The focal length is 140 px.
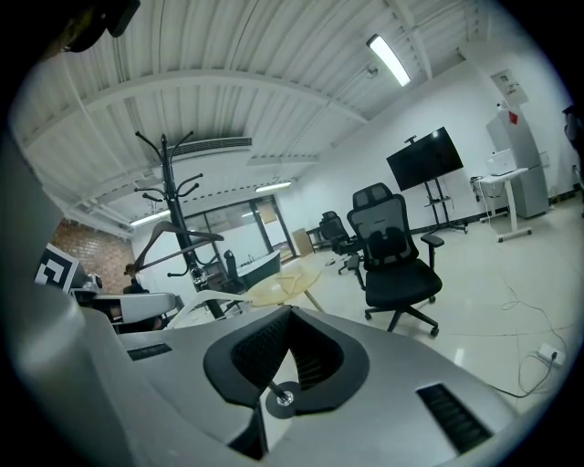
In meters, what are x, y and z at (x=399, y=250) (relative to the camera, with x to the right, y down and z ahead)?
(1.082, 0.177, 1.120)

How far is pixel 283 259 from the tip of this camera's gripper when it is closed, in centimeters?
725.6

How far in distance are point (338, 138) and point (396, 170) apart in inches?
105.58

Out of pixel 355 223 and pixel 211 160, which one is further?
pixel 211 160

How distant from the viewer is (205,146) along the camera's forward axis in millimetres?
2311

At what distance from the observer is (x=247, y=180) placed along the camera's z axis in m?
5.54

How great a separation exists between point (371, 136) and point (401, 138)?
921 millimetres

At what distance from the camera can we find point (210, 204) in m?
5.70

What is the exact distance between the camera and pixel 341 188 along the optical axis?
502.8 cm

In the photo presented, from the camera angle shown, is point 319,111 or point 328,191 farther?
point 328,191

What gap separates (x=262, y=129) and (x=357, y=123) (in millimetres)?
3211

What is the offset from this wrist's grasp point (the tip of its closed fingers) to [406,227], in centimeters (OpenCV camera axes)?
(114.1, -9.5, 97.2)

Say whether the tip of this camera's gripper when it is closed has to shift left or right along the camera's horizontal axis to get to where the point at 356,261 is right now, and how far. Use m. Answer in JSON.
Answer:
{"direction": "right", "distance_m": 0.563}

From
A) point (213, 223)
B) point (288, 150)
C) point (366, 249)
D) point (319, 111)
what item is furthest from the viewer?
point (213, 223)

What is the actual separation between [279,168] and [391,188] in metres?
4.24

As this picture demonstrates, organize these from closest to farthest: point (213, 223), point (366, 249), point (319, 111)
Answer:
point (366, 249) → point (319, 111) → point (213, 223)

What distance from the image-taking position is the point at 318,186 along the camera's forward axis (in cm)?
600.9

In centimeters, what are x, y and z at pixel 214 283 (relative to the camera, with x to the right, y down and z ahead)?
(-244.6, 175.1, 430.4)

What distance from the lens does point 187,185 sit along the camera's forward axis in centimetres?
392.9

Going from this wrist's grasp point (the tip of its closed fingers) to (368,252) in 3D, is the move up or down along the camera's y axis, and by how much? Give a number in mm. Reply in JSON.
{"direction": "down", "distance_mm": 156}

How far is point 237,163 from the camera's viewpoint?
11.029 feet

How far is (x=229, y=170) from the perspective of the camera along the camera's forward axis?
3505 mm

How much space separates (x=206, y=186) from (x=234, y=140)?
280.8 cm

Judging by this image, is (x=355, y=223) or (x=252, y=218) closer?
(x=355, y=223)

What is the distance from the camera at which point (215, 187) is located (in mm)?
5027

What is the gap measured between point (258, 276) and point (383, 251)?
391.8cm

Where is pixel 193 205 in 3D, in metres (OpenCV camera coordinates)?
(-3.989, -1.137, 5.317)
